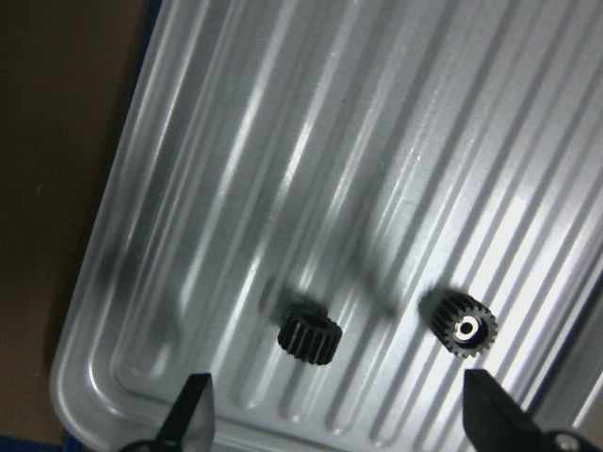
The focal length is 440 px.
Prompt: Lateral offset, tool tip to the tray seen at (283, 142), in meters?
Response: It comes to 0.019 meters to the left.

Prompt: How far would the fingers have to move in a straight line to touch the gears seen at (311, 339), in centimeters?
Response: Around 2.4 centimeters to the gears seen at (311, 339).

